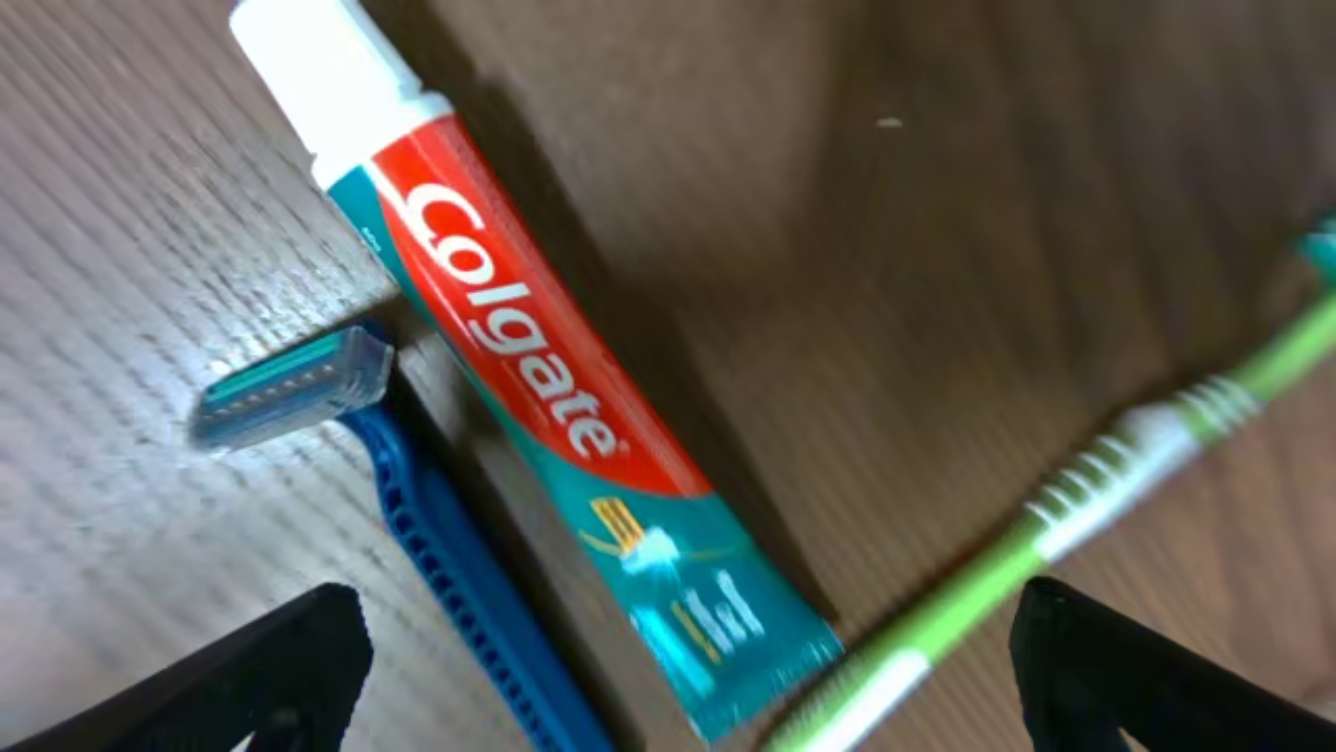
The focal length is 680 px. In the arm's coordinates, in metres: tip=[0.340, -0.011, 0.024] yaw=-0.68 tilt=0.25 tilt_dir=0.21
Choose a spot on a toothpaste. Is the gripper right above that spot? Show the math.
Toothpaste: at (735, 636)
Where the gripper would land: (648, 543)
Gap right in the image ≈ 0.018 m
Gap up in the image ≈ -0.025 m
Image right, in the arm's axes = (cos(yaw), sin(yaw)) = (cos(-0.68), sin(-0.68)) = (0.778, -0.629)
Image up, in the arm's axes = (-sin(yaw), cos(yaw)) = (0.629, 0.778)
Move = gap right · image right + gap up · image up = 0.018 · (0.778, -0.629) + (-0.025) · (0.629, 0.778) = (-0.002, -0.031) m
Target = tip + move = (0.340, -0.011) + (-0.002, -0.031) = (0.338, -0.042) m
Length of the move = √((-0.002)² + (-0.031)²) = 0.031 m
Lined up (within 0.02 m)? 0.031 ≥ 0.02, so no
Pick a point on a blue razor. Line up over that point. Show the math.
Blue razor: at (322, 383)
Where the gripper would land: (648, 543)
Gap right in the image ≈ -0.049 m
Gap up in the image ≈ 0.029 m
Image right, in the arm's axes = (cos(yaw), sin(yaw)) = (cos(-0.68), sin(-0.68)) = (0.778, -0.629)
Image up, in the arm's axes = (-sin(yaw), cos(yaw)) = (0.629, 0.778)
Move = gap right · image right + gap up · image up = -0.049 · (0.778, -0.629) + 0.029 · (0.629, 0.778) = (-0.020, 0.053) m
Target = tip + move = (0.340, -0.011) + (-0.020, 0.053) = (0.320, 0.042) m
Length of the move = √((-0.020)² + 0.053²) = 0.057 m
Lined up before moving (within 0.02 m)? 0.057 ≥ 0.02, so no
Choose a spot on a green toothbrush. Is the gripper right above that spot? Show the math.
Green toothbrush: at (1161, 435)
Where the gripper would land: (648, 543)
Gap right in the image ≈ 0.104 m
Gap up in the image ≈ 0.012 m
Image right, in the arm's axes = (cos(yaw), sin(yaw)) = (cos(-0.68), sin(-0.68)) = (0.778, -0.629)
Image up, in the arm's axes = (-sin(yaw), cos(yaw)) = (0.629, 0.778)
Move = gap right · image right + gap up · image up = 0.104 · (0.778, -0.629) + 0.012 · (0.629, 0.778) = (0.088, -0.056) m
Target = tip + move = (0.340, -0.011) + (0.088, -0.056) = (0.428, -0.067) m
Length of the move = √(0.088² + (-0.056)²) = 0.104 m
Lined up (within 0.02 m)? 0.104 ≥ 0.02, so no
